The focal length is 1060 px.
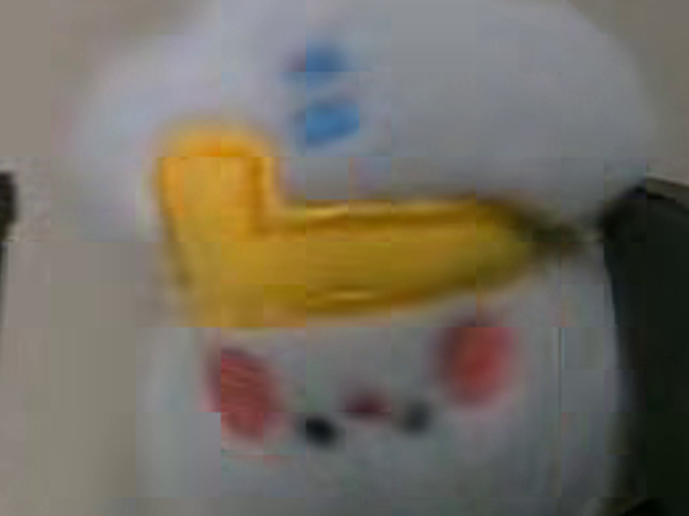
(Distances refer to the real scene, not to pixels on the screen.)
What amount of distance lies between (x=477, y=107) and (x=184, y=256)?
0.099ft

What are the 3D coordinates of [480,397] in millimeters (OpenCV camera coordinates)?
(11, 12, 94)

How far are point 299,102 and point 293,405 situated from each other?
1.07 inches

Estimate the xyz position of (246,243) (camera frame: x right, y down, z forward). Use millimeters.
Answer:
(-9, -1, 94)

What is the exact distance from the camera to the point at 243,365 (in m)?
0.095

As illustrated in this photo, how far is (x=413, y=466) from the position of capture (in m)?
0.095

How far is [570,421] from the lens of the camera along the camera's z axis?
0.096m

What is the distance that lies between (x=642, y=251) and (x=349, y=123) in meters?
0.027

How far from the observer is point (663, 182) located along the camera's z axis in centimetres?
9.9

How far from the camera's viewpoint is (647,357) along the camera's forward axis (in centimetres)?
9.3

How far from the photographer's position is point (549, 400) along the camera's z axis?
0.095 meters

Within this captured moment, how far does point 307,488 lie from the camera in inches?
3.80

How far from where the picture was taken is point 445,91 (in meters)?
0.099

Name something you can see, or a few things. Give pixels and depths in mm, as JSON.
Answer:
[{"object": "small plush toy", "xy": [365, 275], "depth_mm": 93}]
